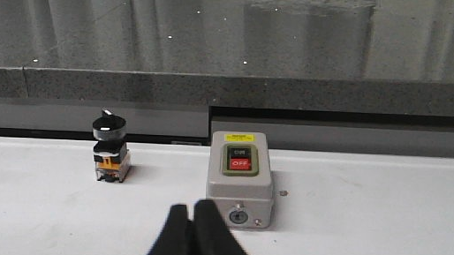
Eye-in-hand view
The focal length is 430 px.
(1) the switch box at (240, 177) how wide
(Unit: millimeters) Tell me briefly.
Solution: Width-wise, the switch box at (240, 177) comes in at 58 millimeters.
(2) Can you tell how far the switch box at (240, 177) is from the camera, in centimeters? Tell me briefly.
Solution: Looking through the camera, the switch box at (240, 177) is about 38.5 centimeters away.
